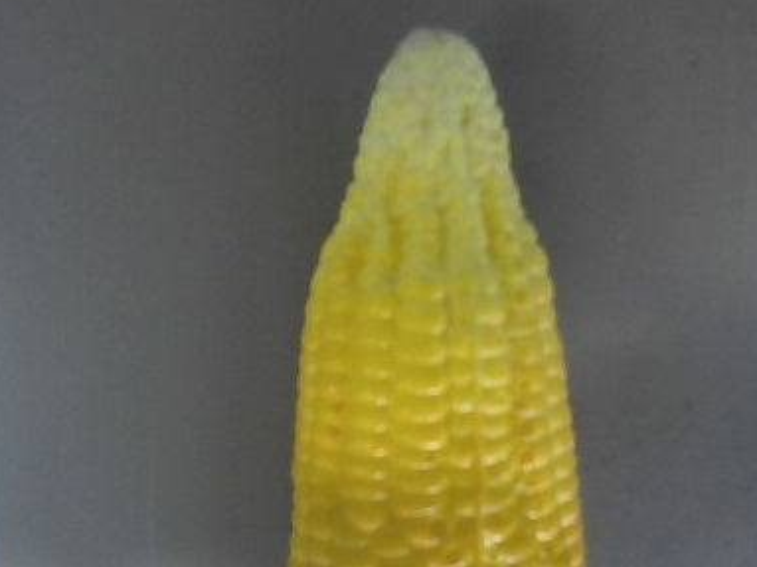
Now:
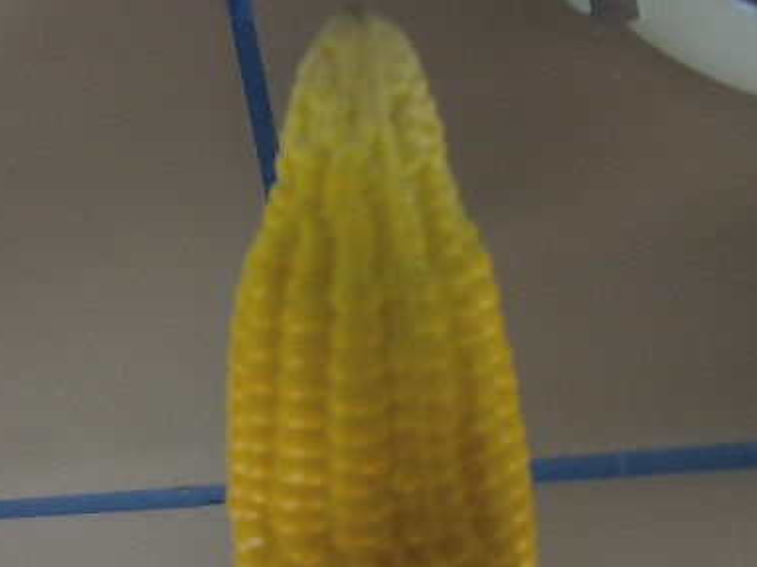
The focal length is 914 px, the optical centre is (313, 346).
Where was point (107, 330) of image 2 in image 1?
out of view
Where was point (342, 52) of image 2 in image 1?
moved
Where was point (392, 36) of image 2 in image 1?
moved
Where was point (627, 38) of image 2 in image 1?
out of view
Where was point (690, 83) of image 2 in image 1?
out of view
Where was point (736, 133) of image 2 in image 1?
out of view
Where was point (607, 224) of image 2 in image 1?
out of view
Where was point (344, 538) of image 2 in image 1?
moved
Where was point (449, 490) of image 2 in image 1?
moved
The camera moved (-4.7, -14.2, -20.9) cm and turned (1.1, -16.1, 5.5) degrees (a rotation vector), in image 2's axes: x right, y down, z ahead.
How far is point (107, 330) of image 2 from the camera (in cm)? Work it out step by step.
Same point in image 1: out of view, so can't triangulate
Depth by eye ≈ 41.2 cm
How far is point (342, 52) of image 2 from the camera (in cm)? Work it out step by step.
Same point in image 1: it moved, so can't triangulate
Depth by eye ≈ 11.9 cm
